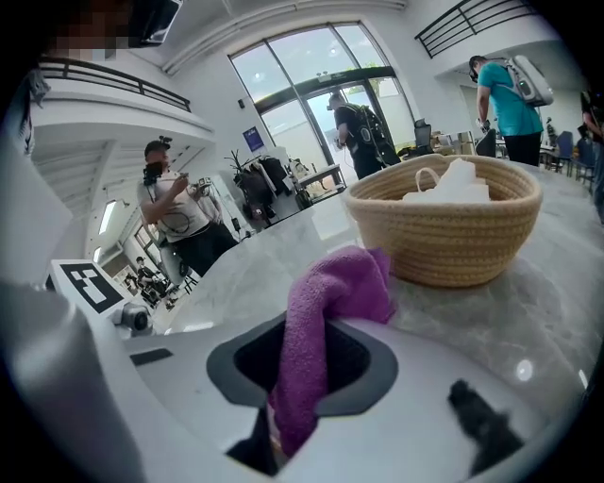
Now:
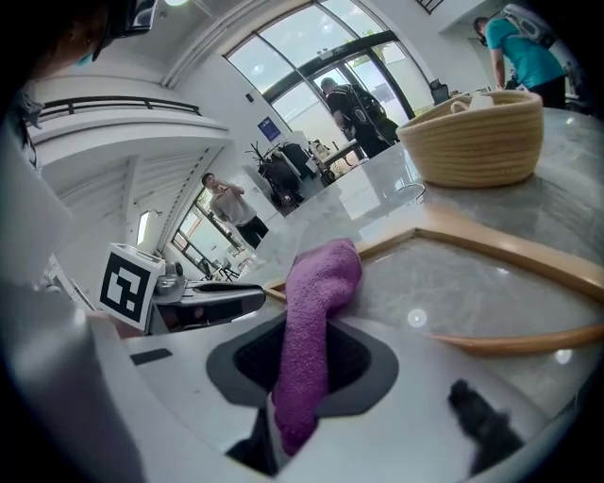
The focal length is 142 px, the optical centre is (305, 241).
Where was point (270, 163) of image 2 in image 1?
[247, 173]
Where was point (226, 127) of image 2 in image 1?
[212, 129]
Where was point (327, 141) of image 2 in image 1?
[307, 161]
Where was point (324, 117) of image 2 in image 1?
[309, 137]
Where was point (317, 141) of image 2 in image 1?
[297, 160]
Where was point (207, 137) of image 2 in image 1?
[190, 135]
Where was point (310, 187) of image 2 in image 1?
[284, 204]
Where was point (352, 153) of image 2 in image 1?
[329, 177]
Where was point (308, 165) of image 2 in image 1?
[284, 182]
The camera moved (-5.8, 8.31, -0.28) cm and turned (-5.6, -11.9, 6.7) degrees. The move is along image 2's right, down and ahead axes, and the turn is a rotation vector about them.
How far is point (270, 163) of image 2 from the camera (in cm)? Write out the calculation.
Match in image 1: (247, 173)
Lens distortion: too large to triangulate
Estimated depth ≈ 220.1 cm
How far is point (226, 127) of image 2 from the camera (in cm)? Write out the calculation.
Match in image 1: (212, 129)
Lens distortion: too large to triangulate
Estimated depth ≈ 240.3 cm
